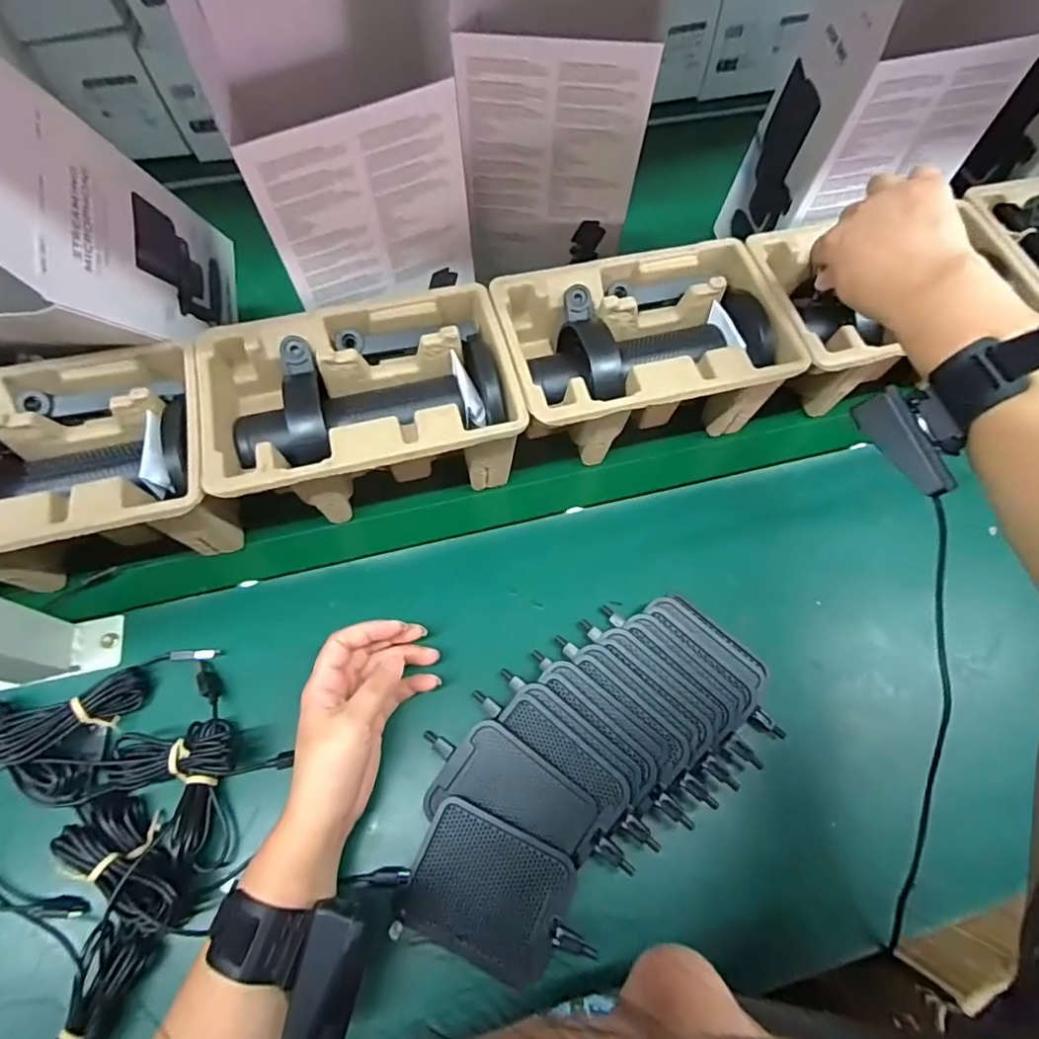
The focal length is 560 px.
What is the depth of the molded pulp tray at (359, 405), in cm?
45.8
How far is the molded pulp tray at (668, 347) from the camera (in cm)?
48.8
